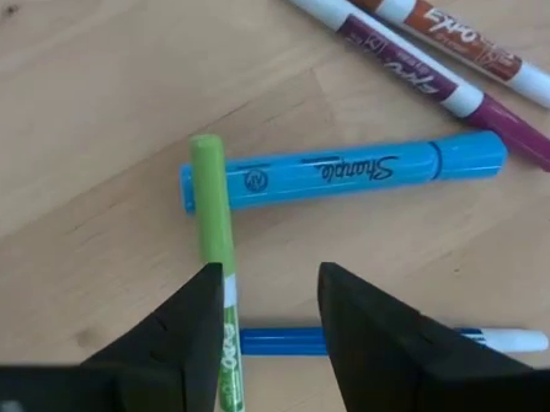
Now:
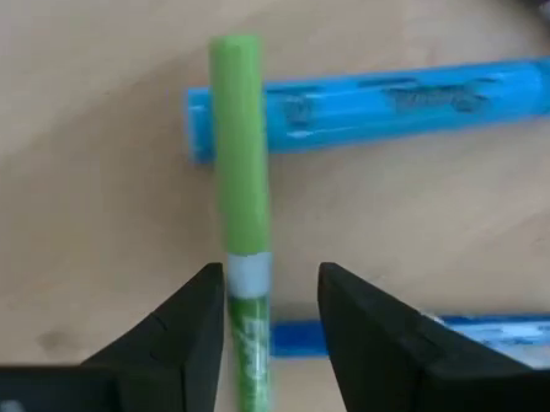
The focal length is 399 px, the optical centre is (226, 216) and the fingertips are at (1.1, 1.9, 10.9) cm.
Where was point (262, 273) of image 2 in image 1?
[233, 290]
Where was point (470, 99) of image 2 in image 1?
[382, 170]
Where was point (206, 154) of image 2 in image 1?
[192, 209]
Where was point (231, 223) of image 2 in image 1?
[206, 257]
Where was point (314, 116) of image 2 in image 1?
[268, 183]
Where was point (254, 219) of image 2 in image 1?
[223, 250]
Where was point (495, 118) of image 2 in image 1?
[401, 184]
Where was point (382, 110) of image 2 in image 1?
[316, 178]
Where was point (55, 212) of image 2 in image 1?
[91, 246]
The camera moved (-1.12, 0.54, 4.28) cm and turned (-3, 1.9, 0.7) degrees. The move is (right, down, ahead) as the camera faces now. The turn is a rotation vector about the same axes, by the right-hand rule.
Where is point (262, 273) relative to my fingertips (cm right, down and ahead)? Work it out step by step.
Same point in image 1: (233, 290)
Lens distortion: small
With the camera's turn undone = (233, 290) rotated by (3, -1.9, -0.7) degrees = (221, 269)
Disparity in x = 221 - 262 = -41 px
Pixels from centre = 221 - 226 = -5 px
Depth = (focal length * move right - pixels from centre * move ahead) / disparity = (399 * (-1.12) - (-5) * 4.28) / (-41) = (-446.88 - (-21.4)) / (-41) = -425.48 / (-41) = 10.4 cm
Right of the camera = (x - centre x) * depth / focal length = (262 - 226) * 10.4 / 399 = 0.9 cm
Down from the camera = (y - centre y) * depth / focal length = (273 - 216) * 10.4 / 399 = 1.5 cm
From the fingertips = (right, down, depth) - fingertips = (0.9, 1.5, 10.4) - (1.1, 1.9, 10.9) = (-0.2, -0.4, -0.5) cm
Between the fingers? yes
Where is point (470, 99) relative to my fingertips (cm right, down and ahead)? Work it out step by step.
Same point in image 1: (382, 170)
Lens distortion: small
With the camera's turn undone = (382, 170) rotated by (3, -1.9, -0.7) degrees = (367, 148)
Disparity in x = 367 - 470 = -103 px
Pixels from centre = 367 - 226 = 141 px
Depth = (focal length * move right - pixels from centre * move ahead) / disparity = (399 * (-1.12) - 141 * 4.28) / (-103) = (-446.88 - 603.48) / (-103) = -1050.36 / (-103) = 10.2 cm
Right of the camera = (x - centre x) * depth / focal length = (470 - 226) * 10.2 / 399 = 6.2 cm
Down from the camera = (y - centre y) * depth / focal length = (99 - 216) * 10.2 / 399 = -3.0 cm
From the fingertips = (right, down, depth) - fingertips = (6.2, -3.0, 10.2) - (1.1, 1.9, 10.9) = (5.1, -4.9, -0.7) cm
Between the fingers? no
